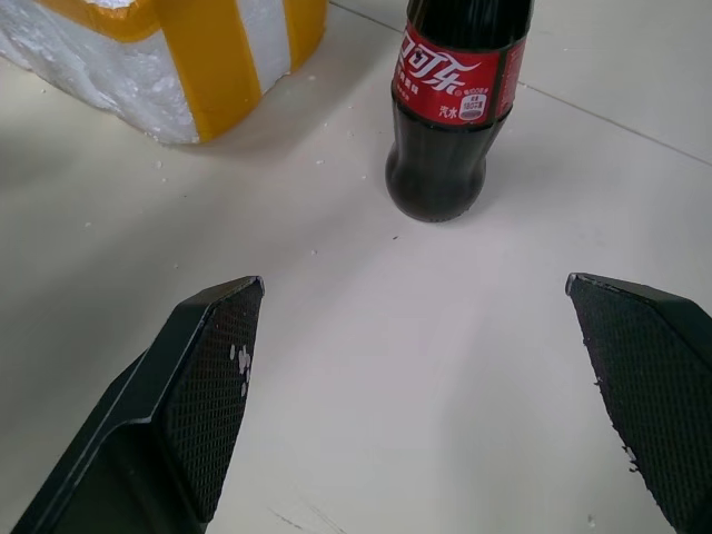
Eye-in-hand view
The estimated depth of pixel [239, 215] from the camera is 0.266 m.
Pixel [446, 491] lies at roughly 0.196 m from the camera.
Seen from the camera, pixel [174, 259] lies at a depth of 0.251 m.
